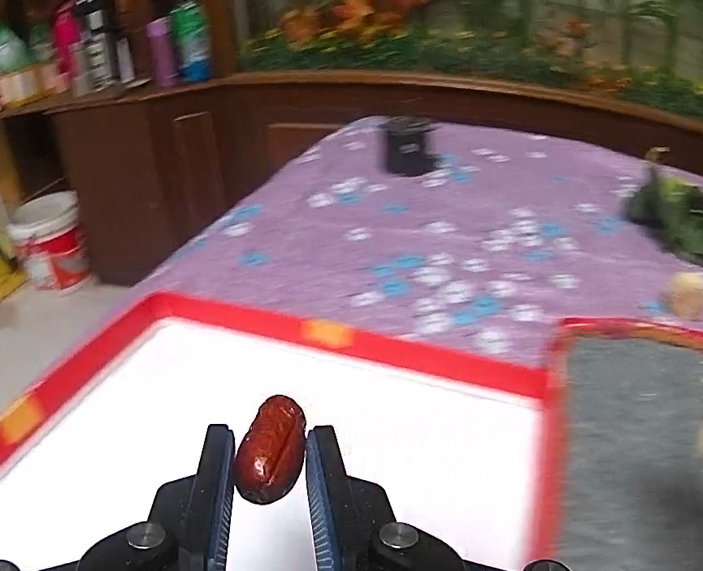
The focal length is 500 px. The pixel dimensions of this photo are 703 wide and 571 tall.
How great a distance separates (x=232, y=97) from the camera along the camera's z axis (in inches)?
57.10

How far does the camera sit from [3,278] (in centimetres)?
179.9

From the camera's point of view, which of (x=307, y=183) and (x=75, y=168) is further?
(x=75, y=168)

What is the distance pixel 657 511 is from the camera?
0.201 meters

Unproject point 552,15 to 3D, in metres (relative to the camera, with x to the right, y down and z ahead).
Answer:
(0.600, -0.766, 1.203)

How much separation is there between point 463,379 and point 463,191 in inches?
12.60

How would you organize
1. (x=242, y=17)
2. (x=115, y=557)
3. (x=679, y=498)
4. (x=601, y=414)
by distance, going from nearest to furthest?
(x=115, y=557) < (x=679, y=498) < (x=601, y=414) < (x=242, y=17)

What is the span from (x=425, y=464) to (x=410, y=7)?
1.357m

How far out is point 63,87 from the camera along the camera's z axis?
160.7 centimetres

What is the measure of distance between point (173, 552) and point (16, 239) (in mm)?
2036

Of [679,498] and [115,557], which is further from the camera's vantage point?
[679,498]

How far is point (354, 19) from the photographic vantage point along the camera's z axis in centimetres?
130.1

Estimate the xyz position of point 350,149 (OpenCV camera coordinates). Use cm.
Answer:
(0.2, -18.3, 65.8)

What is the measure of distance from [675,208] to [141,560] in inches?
20.73

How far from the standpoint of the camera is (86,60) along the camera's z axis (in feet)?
4.908

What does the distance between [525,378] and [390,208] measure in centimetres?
28.0

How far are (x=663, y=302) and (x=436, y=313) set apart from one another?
0.208 metres

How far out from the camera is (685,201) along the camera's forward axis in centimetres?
42.8

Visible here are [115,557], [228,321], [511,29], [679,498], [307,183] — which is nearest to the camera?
[115,557]

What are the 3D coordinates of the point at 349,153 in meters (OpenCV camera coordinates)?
(0.001, -0.174, 0.647)

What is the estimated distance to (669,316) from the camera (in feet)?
1.146

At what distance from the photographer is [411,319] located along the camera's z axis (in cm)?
34.6
